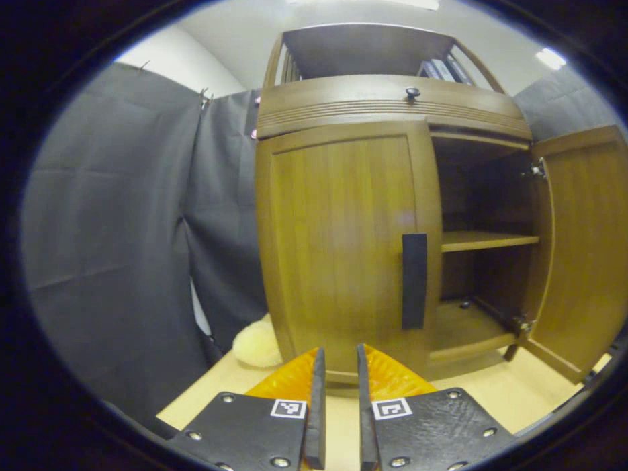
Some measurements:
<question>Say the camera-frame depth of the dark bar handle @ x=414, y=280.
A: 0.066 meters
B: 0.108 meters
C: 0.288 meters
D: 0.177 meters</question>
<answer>C: 0.288 meters</answer>
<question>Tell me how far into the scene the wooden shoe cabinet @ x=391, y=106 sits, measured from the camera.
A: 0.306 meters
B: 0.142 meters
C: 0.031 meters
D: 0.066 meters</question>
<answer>A: 0.306 meters</answer>
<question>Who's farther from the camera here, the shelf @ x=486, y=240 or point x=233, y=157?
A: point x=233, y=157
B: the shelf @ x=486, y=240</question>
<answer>A: point x=233, y=157</answer>
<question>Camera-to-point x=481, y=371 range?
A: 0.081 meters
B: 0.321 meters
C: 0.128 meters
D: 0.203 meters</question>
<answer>B: 0.321 meters</answer>
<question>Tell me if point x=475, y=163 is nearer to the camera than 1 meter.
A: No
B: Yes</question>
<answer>B: Yes</answer>
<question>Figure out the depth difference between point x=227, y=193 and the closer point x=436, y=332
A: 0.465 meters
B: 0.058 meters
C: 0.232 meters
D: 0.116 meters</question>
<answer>A: 0.465 meters</answer>
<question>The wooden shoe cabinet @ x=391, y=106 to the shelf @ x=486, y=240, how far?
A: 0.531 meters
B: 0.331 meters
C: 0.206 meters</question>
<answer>B: 0.331 meters</answer>
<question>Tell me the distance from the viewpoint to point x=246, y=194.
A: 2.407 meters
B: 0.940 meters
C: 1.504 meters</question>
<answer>B: 0.940 meters</answer>
